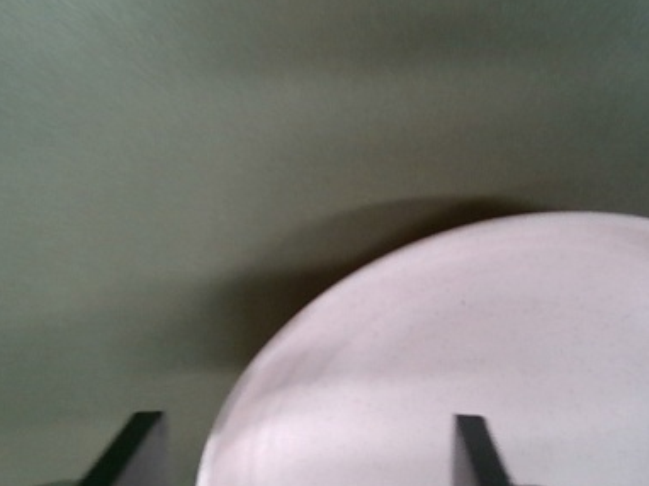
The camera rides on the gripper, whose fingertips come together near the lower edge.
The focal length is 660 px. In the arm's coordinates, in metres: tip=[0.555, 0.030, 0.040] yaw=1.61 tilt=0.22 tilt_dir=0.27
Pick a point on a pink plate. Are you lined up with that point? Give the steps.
Pink plate: pixel (646, 372)
Going straight down, the gripper lands at: (307, 381)
Offset right in the image ≈ 0.110 m
Offset up in the image ≈ -0.005 m
Image right, in the arm's axes = (cos(yaw), sin(yaw)) = (cos(1.61), sin(1.61)) = (-0.039, 0.999)
Image up, in the arm's axes = (-sin(yaw), cos(yaw)) = (-0.999, -0.039)
Move = offset right × image right + offset up × image up = 0.110 × (-0.039, 0.999) + (-0.005) × (-0.999, -0.039) = (0.001, 0.110) m
Goal = tip + move = (0.555, 0.030) + (0.001, 0.110) = (0.556, 0.140) m
Distance to move = √(0.001² + 0.110²) = 0.110 m
Lined up (within 0.02 m)? 0.110 ≥ 0.02, so no
